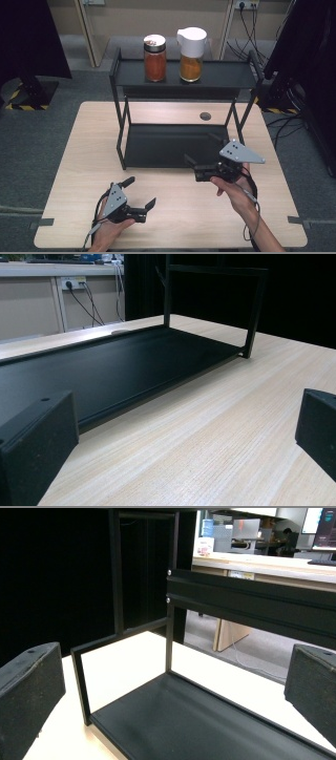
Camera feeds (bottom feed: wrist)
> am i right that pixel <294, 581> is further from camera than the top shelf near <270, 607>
Yes.
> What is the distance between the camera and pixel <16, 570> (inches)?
41.4
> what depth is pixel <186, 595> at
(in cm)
37.6
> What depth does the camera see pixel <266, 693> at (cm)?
44.7
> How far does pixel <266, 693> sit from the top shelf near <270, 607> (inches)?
8.7
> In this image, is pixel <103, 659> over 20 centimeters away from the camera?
Yes.
